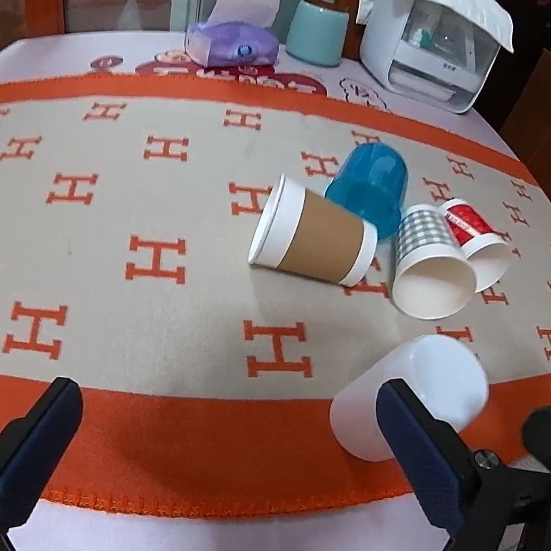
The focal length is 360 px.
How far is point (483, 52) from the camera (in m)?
0.446
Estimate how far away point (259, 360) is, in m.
0.235
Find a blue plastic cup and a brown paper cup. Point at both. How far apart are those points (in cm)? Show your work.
Blue plastic cup: pixel (369, 186), depth ~ 27.2 cm
Brown paper cup: pixel (305, 236), depth ~ 23.4 cm
Offset across the image ~ 8.3 cm
Depth offset = 27.2 - 23.4 = 3.8 cm
Total distance = sqrt(offset across the image**2 + depth offset**2) = sqrt(8.3**2 + 3.8**2) = 9.1 cm
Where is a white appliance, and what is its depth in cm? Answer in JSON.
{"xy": [433, 38], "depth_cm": 45.6}
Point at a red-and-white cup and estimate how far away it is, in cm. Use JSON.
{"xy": [494, 267], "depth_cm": 27.9}
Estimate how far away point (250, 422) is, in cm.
21.0
